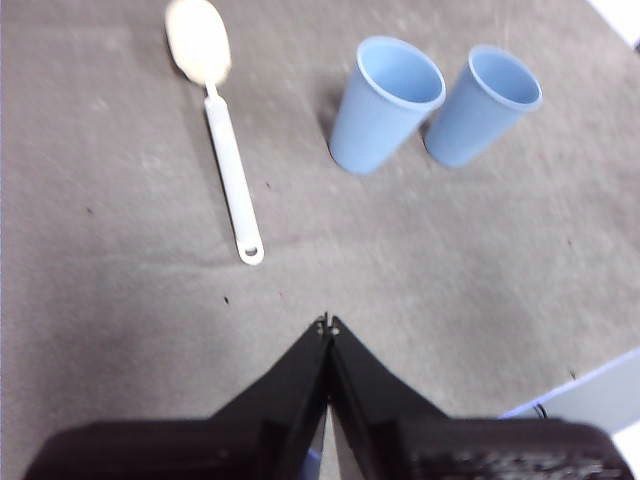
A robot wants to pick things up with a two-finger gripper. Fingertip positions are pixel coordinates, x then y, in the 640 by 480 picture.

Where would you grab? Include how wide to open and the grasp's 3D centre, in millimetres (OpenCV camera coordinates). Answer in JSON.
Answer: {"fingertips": [[345, 71], [431, 124]], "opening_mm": 90, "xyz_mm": [54, -127, 405]}

